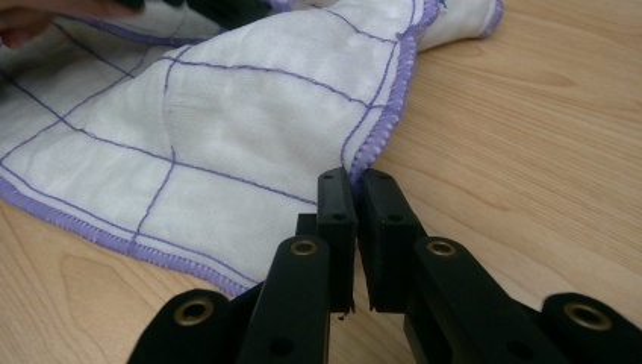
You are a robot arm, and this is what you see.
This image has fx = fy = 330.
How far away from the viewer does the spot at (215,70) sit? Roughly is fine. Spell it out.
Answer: fifteen centimetres
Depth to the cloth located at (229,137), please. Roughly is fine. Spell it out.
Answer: fifteen centimetres
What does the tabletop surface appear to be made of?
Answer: Wood or wood-effect laminate
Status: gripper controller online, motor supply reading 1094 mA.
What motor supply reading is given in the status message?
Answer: 1094 mA
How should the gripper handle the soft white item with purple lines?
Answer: It should pinch the edge gently and move slowly to avoid pulling the stitching.
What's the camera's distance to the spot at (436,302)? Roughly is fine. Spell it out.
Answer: six centimetres
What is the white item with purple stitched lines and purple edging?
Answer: A cloth
